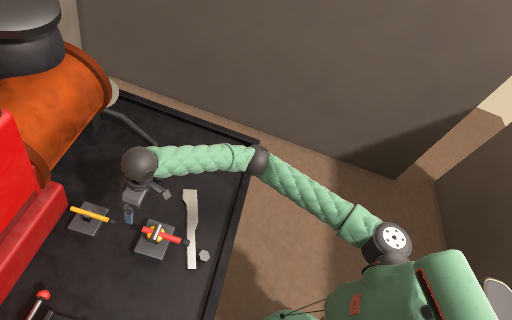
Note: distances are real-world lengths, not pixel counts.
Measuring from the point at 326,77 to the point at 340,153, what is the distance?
2.490 feet

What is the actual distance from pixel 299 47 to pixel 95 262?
1.708 meters

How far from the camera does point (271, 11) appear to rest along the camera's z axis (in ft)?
6.564

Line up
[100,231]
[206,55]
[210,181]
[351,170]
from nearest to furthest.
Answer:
[100,231] < [210,181] < [206,55] < [351,170]

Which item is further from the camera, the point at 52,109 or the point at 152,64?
the point at 152,64

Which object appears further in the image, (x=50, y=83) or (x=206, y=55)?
(x=206, y=55)

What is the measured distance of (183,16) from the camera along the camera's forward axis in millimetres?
2134

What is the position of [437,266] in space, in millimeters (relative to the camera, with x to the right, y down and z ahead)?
(408, 239, 741)

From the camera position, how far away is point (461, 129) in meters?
3.757

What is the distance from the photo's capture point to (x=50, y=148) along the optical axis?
3.226 ft

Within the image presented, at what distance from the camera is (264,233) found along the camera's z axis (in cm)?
220.6

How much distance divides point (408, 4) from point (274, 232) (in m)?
1.584

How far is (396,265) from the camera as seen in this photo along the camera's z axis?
0.978 metres

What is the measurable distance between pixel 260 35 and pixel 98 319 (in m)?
1.789

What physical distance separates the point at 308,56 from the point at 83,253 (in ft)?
5.689

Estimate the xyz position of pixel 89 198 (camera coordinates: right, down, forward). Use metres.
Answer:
(-0.599, 0.139, 1.188)

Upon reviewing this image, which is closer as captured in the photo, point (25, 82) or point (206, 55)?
point (25, 82)

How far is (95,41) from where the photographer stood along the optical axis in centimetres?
241.0

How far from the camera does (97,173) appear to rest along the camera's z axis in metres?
1.255

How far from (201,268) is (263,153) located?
0.462 metres

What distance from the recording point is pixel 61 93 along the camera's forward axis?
3.378ft

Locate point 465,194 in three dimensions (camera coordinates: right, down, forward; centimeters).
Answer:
(166.4, 27.4, 262.0)

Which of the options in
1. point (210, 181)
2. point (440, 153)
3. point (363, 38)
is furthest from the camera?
point (440, 153)
